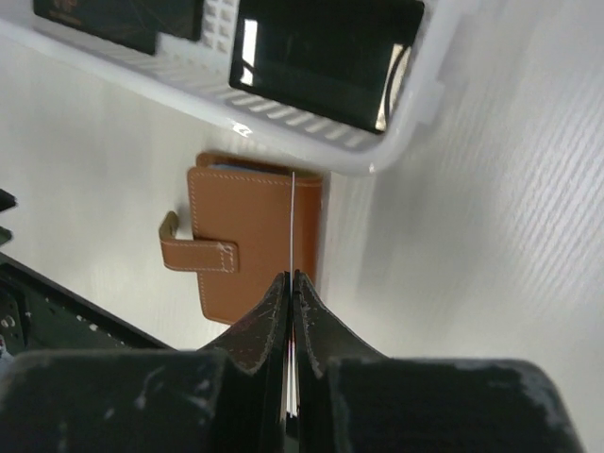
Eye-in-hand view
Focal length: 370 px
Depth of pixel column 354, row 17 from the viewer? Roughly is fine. 159 mm
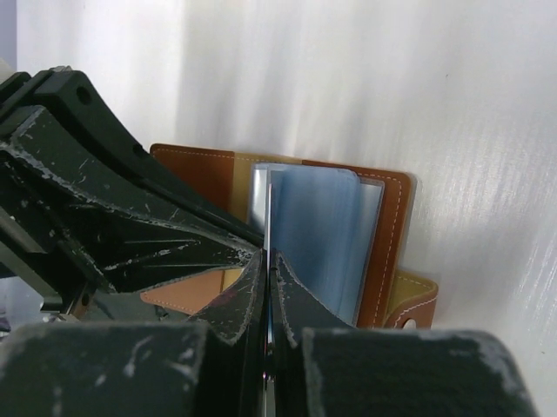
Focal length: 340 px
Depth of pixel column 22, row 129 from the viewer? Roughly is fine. 115 mm
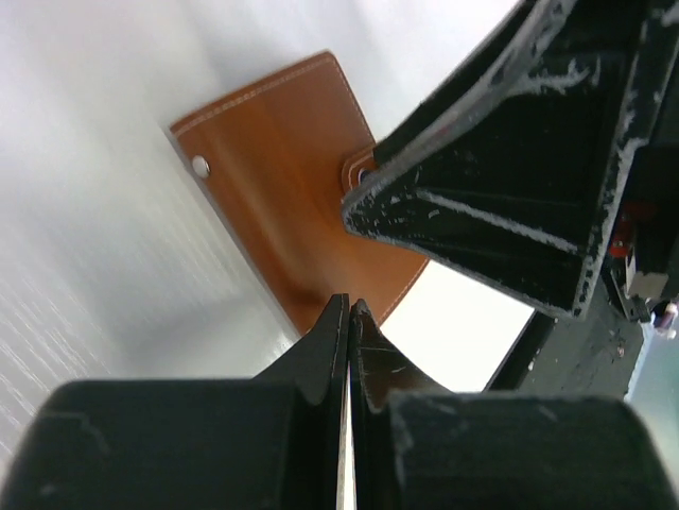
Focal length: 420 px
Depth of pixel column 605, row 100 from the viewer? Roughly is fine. 82 mm
